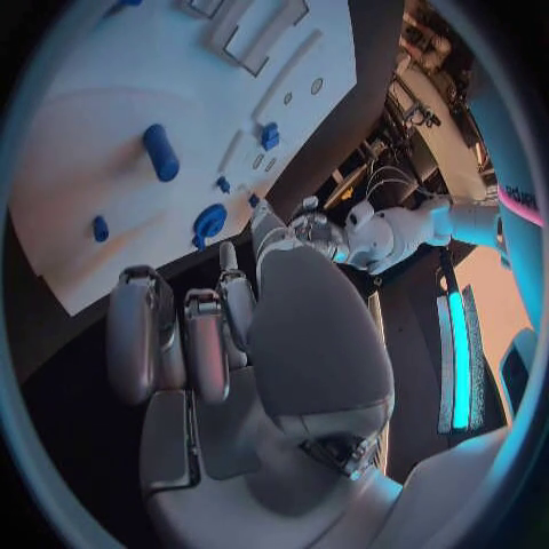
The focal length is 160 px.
point 170,209 observed depth - 6.3 inches
viewer distance to point 209,215 - 8.6 inches
point 208,117 distance from lens - 4.2 inches
distance camera to point 215,132 - 4.9 inches
point 198,198 or point 239,184 nearer camera - point 198,198
camera depth of point 212,197 - 8.2 inches
